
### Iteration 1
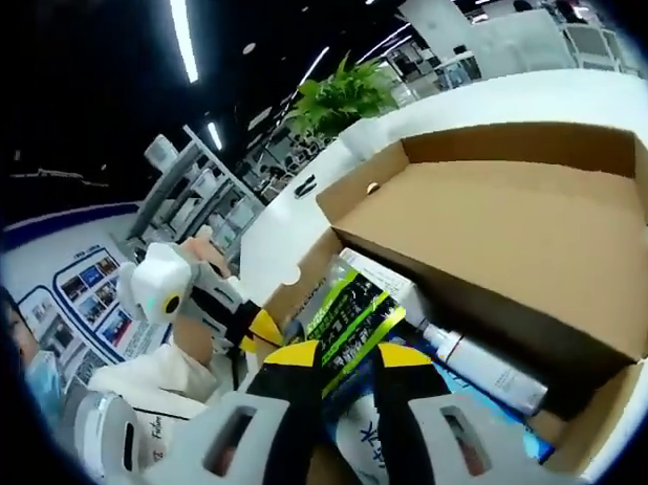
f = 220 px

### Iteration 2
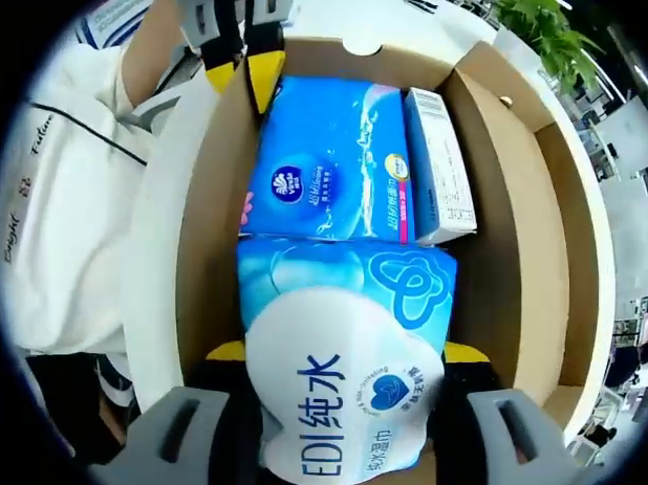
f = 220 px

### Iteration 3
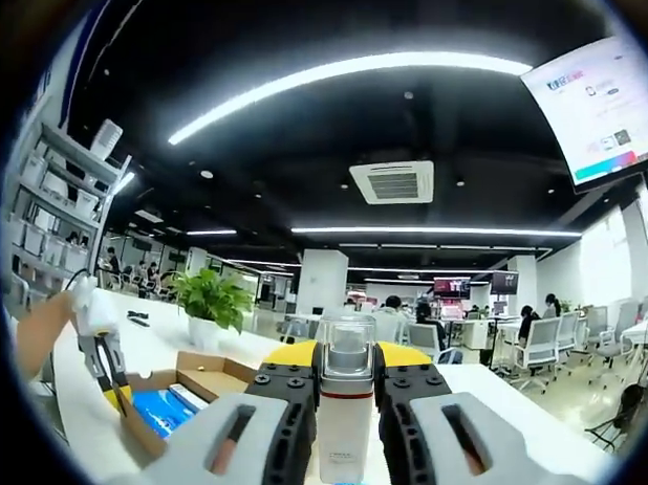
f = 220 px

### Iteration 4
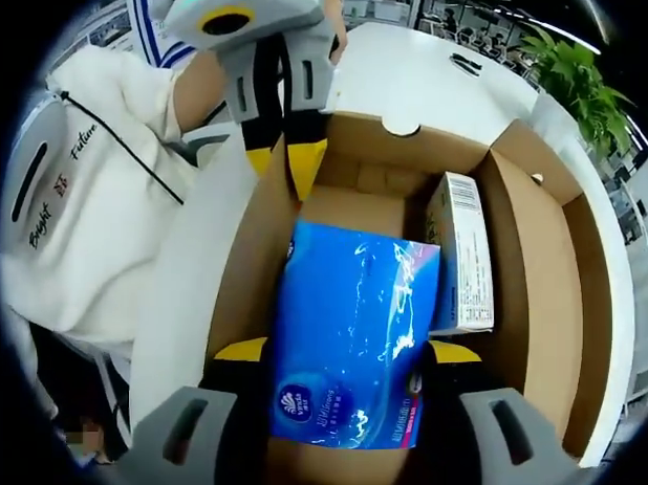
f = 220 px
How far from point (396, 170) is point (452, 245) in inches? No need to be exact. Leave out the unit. 3
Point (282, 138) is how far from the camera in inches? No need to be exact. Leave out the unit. 5
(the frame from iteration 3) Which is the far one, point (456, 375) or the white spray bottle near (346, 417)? point (456, 375)
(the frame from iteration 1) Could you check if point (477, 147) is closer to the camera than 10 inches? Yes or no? yes
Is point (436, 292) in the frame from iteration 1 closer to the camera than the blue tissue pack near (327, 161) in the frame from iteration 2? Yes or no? no
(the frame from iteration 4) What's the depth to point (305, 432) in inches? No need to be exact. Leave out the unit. 3
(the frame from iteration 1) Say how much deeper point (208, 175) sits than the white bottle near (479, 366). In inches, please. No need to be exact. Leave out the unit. 79
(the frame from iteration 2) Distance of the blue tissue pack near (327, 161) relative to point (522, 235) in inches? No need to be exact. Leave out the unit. 5
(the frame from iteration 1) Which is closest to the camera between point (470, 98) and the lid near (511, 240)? lid near (511, 240)
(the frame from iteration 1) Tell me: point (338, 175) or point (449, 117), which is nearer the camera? point (449, 117)
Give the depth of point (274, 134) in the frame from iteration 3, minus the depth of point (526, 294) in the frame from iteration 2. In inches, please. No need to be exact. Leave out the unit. 88
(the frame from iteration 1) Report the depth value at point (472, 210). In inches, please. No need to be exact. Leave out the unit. 5
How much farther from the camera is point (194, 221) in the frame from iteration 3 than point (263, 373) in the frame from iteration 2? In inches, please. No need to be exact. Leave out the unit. 194
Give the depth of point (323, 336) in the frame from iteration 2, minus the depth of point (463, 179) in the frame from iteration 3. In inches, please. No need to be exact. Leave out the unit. -91
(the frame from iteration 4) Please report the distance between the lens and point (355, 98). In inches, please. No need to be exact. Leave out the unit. 12
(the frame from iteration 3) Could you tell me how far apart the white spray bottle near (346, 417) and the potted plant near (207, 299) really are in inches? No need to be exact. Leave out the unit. 33
